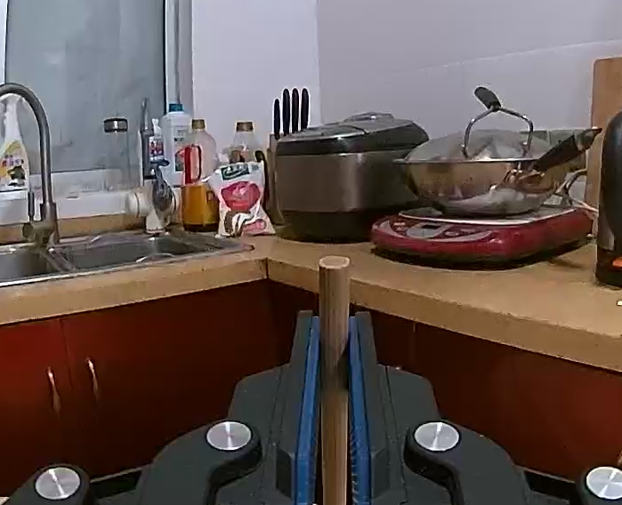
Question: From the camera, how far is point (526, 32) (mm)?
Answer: around 1093 mm

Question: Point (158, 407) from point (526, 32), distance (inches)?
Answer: around 42.6 in

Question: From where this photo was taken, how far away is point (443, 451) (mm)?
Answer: around 78 mm

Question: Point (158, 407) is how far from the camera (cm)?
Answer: around 90.6 cm

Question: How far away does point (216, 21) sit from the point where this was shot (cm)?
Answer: around 148.9 cm

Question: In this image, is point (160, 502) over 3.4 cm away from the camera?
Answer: yes

